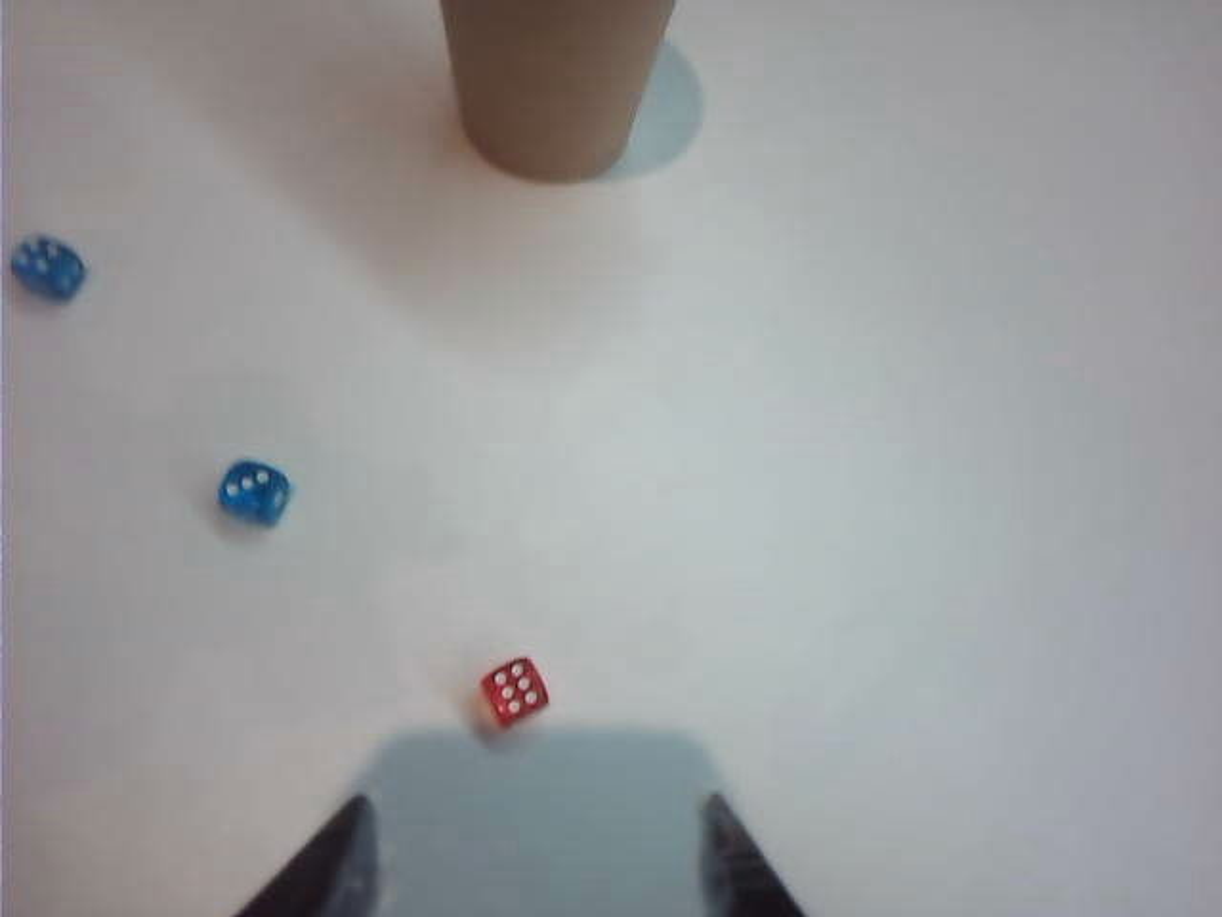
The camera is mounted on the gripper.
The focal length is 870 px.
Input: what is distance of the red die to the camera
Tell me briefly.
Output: The camera is separated from the red die by 7.3 inches.
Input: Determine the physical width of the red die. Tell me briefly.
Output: The width across the red die works out to 0.5 inches.
